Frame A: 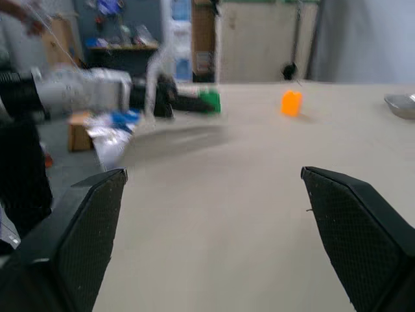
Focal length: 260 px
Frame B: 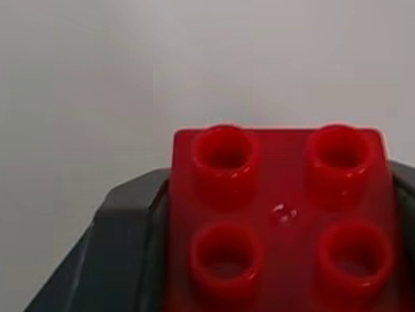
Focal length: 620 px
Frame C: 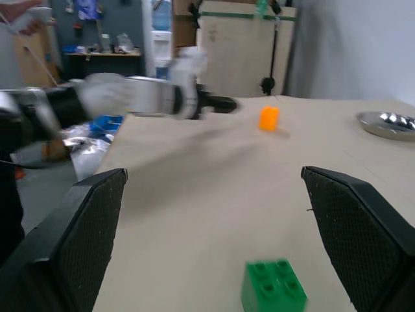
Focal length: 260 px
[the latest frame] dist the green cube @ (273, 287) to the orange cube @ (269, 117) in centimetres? The green cube @ (273, 287) and the orange cube @ (269, 117) are 40.4 cm apart.
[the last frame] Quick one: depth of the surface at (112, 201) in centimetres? The range from the camera to the surface at (112, 201) is 8.8 cm.
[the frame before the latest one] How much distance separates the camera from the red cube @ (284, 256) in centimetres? The distance from the camera to the red cube @ (284, 256) is 7.5 cm.
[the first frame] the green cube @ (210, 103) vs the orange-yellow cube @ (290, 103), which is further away Seen from the camera, of the green cube @ (210, 103) and the orange-yellow cube @ (290, 103) the further one is the orange-yellow cube.
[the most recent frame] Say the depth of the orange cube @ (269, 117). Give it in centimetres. The orange cube @ (269, 117) lies at roughly 52.6 cm from the camera.
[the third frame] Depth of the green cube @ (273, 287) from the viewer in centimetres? Along the camera's viewing axis, the green cube @ (273, 287) is 16.8 cm out.
